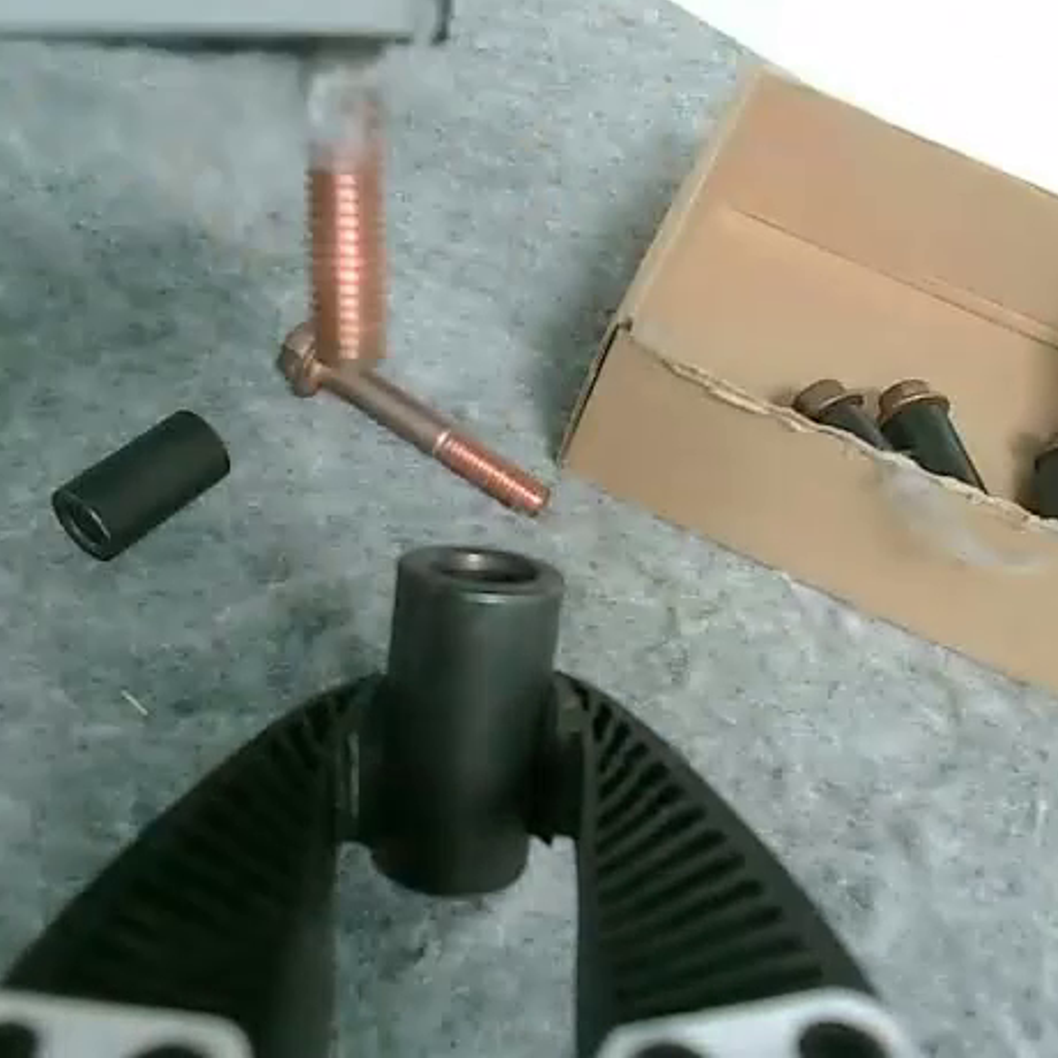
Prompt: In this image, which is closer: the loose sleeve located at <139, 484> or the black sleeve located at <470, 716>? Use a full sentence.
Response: Of the loose sleeve located at <139, 484> and the black sleeve located at <470, 716>, the camera is closer to the black sleeve.

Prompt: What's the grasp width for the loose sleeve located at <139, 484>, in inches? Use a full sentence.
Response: The loose sleeve located at <139, 484> is approximately 0.7 in in width.

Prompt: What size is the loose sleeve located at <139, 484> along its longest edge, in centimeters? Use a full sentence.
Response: From one end to the other, the loose sleeve located at <139, 484> is roughly 3.7 cm.

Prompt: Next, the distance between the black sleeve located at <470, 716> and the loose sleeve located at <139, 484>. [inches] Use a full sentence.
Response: As the crow flies, the black sleeve located at <470, 716> to the loose sleeve located at <139, 484> is 5.1 in.

